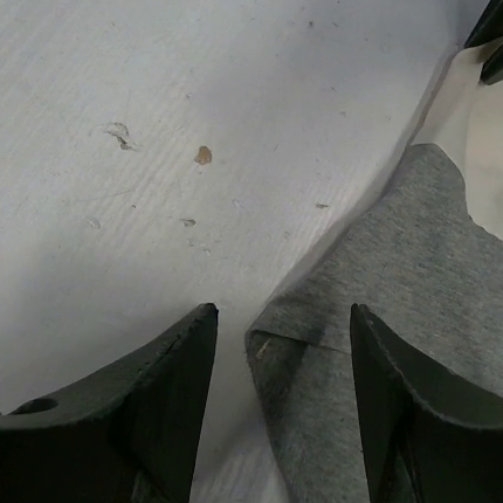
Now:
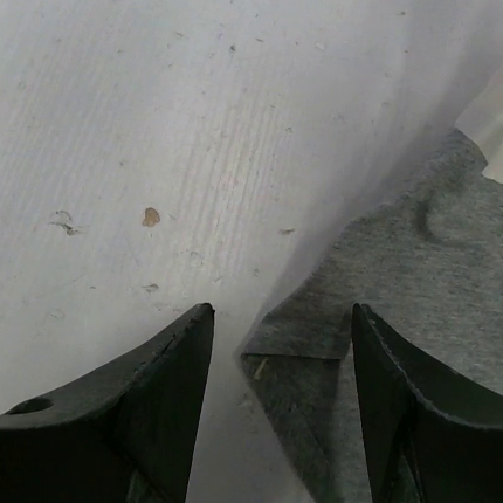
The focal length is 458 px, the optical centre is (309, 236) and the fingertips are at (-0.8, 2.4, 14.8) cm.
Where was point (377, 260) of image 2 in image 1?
[380, 264]
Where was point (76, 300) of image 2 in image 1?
[115, 214]
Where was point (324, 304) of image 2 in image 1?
[333, 291]
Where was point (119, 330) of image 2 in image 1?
[150, 256]
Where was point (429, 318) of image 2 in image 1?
[416, 331]
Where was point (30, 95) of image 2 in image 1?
[115, 1]
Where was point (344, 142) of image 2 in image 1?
[385, 141]
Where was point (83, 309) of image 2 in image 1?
[120, 225]
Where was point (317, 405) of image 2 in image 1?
[305, 392]
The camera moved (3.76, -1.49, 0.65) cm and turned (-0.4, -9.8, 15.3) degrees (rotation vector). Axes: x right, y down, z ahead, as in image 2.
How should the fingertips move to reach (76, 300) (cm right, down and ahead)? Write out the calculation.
Same point in image 1: (115, 214)
Lens distortion: small
Without the rotation = (115, 214) rotated by (0.4, 9.8, -15.3) degrees = (202, 251)
Parallax in x = 202 − 76 = 126 px
Pixels from centre = 202 − 309 = -107 px
Depth = (focal length × move right − pixels from centre × move ahead) ÷ parallax = (458 × 3.76 − (-107) × 0.65) ÷ 126 = (1722.08 − (-69.55)) ÷ 126 = 1791.63 ÷ 126 = 14.2 cm
Right of the camera = (x − centre x) × depth ÷ focal length = (76 − 309) × 14.2 ÷ 458 = -7.2 cm
Down from the camera = (y − centre y) × depth ÷ focal length = (300 − 236) × 14.2 ÷ 458 = 2.0 cm
Offset = (right, down, depth) − fingertips = (-7.2, 2.0, 14.2) − (-0.8, 2.4, 14.8) = (-6.4, -0.4, -0.6) cm
Between the fingers? no
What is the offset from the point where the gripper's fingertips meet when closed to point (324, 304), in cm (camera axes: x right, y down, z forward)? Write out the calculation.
Same point in image 1: (333, 291)
Lens distortion: small
Without the rotation = (333, 291) rotated by (0.4, 9.8, -15.3) degrees = (426, 270)
Parallax in x = 426 − 324 = 102 px
Pixels from centre = 426 − 309 = 117 px
Depth = (focal length × move right − pixels from centre × move ahead) ÷ parallax = (458 × 3.76 − 117 × 0.65) ÷ 102 = (1722.08 − 76.05) ÷ 102 = 1646.03 ÷ 102 = 16.1 cm
Right of the camera = (x − centre x) × depth ÷ focal length = (324 − 309) × 16.1 ÷ 458 = 0.5 cm
Down from the camera = (y − centre y) × depth ÷ focal length = (304 − 236) × 16.1 ÷ 458 = 2.4 cm
Offset = (right, down, depth) − fingertips = (0.5, 2.4, 16.1) − (-0.8, 2.4, 14.8) = (1.3, 0.0, 1.3) cm
Between the fingers? maybe
